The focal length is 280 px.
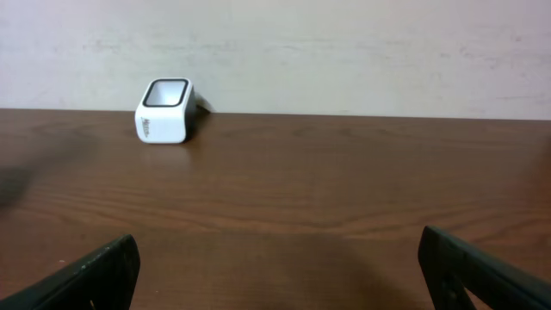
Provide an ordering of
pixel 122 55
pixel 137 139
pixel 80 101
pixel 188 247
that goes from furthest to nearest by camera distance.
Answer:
1. pixel 80 101
2. pixel 122 55
3. pixel 137 139
4. pixel 188 247

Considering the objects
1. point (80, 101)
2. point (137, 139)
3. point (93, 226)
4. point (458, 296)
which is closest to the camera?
point (458, 296)

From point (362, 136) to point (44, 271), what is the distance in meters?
0.486

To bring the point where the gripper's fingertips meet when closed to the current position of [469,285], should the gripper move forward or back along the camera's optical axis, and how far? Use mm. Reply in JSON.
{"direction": "back", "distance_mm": 23}

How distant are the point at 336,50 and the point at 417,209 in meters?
0.336

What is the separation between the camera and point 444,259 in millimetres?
80

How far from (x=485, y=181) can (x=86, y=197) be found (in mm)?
559

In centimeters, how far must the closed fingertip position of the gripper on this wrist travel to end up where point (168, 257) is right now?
23.5

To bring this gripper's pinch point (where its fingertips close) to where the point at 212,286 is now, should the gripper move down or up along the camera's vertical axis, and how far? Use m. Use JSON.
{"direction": "down", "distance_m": 0.090}

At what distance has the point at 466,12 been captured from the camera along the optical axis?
1.612 ft

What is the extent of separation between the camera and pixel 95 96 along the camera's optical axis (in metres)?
0.628

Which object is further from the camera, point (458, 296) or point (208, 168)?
point (208, 168)

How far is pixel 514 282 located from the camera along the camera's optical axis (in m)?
0.060

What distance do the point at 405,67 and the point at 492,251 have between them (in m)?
0.373

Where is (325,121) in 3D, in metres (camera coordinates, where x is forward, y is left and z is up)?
(0.572, -0.108, 0.065)

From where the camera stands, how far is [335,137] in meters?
0.516

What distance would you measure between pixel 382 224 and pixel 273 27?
39.9cm

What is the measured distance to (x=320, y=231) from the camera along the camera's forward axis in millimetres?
319

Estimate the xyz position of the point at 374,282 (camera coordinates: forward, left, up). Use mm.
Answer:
(262, -96, -121)

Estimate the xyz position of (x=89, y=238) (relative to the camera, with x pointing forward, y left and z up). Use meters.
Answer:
(0.314, 0.207, -0.095)

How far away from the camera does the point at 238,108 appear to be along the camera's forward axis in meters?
0.615

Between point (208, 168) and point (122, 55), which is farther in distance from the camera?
point (122, 55)

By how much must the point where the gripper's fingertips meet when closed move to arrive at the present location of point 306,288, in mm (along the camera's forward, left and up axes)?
(164, -32, -90)

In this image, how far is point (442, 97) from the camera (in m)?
0.568

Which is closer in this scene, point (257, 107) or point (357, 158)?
point (357, 158)

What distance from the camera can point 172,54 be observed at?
567 mm

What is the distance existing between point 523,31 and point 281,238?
1.877 ft
